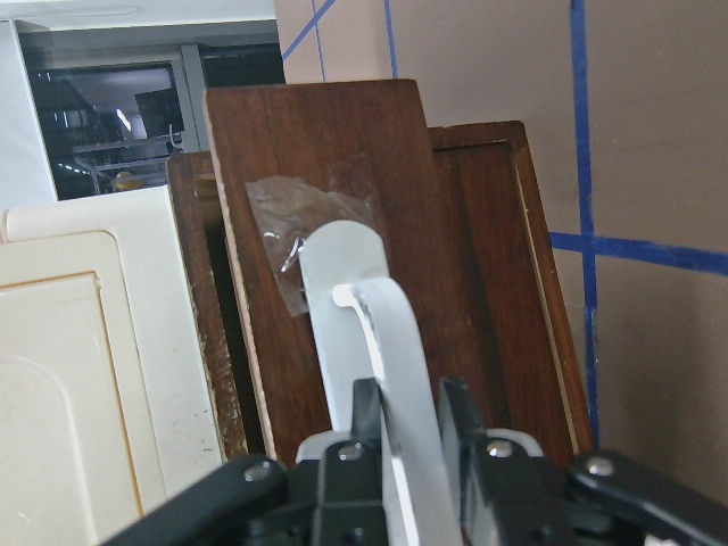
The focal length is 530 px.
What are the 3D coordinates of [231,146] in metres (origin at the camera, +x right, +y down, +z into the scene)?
(-0.048, -0.043, 0.182)

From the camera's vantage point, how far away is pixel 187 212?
26.1cm

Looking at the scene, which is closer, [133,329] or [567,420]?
[133,329]

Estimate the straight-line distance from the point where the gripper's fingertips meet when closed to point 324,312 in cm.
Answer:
4.2

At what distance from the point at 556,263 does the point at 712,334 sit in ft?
0.323

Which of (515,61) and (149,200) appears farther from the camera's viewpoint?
(515,61)

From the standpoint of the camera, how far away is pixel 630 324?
27.5 centimetres

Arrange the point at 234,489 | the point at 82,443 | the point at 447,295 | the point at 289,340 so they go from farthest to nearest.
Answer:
the point at 82,443, the point at 447,295, the point at 289,340, the point at 234,489

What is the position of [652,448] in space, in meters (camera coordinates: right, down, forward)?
(0.146, 0.093, 0.278)

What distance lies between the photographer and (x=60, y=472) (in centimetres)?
24.2

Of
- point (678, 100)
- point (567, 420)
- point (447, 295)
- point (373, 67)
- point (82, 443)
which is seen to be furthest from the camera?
point (373, 67)

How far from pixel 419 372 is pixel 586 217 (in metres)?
0.179

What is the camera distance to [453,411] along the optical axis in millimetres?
133

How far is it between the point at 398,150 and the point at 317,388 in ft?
0.301

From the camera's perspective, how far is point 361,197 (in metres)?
0.193

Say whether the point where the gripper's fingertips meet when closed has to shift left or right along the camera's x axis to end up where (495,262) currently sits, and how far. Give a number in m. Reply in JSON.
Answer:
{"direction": "right", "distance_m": 0.059}

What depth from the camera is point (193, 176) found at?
26.2 cm

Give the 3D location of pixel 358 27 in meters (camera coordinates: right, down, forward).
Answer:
(-0.014, -0.245, 0.536)

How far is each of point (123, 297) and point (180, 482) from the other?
93 mm

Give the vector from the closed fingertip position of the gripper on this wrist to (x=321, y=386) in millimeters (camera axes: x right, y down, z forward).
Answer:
(-29, 1, 22)

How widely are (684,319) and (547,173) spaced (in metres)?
0.111

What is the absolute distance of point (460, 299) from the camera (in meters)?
0.203

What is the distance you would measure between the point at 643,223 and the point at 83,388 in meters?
0.275

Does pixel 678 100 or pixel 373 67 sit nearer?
pixel 678 100

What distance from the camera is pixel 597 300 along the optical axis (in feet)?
0.959

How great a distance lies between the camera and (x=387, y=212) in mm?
196

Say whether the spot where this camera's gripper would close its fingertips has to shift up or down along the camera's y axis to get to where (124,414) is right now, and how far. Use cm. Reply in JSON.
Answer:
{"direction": "down", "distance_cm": 2.9}
